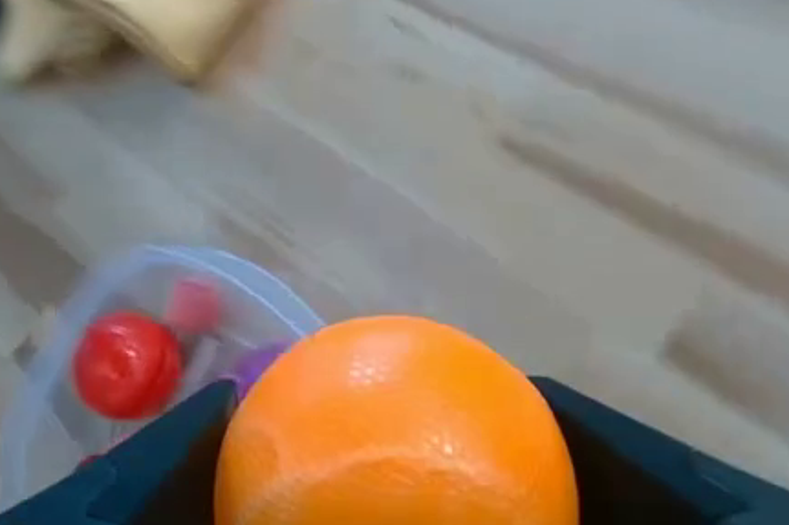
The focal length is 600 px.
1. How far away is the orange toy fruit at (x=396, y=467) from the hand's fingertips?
0.039 m
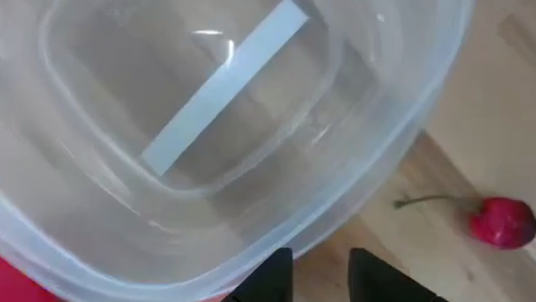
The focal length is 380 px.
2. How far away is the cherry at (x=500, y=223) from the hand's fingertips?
0.079 m
